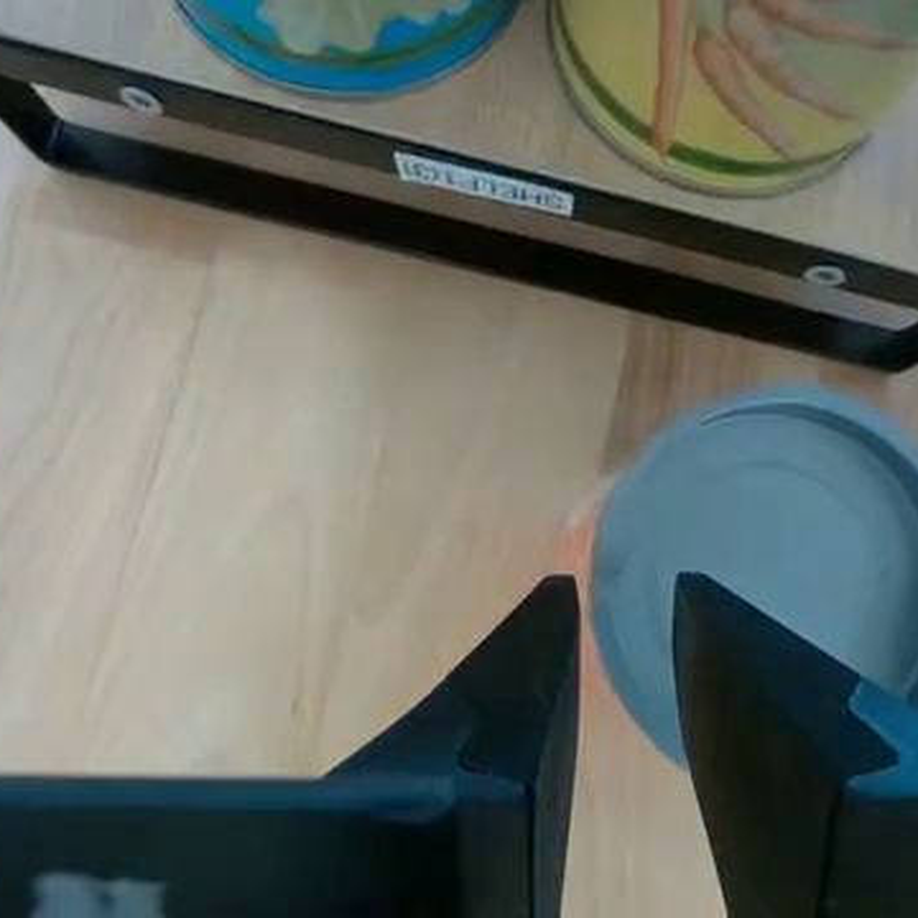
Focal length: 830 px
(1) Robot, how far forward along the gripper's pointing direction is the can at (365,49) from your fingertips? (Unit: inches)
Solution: about 2.0 in
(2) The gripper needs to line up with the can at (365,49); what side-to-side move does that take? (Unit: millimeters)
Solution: left 39 mm
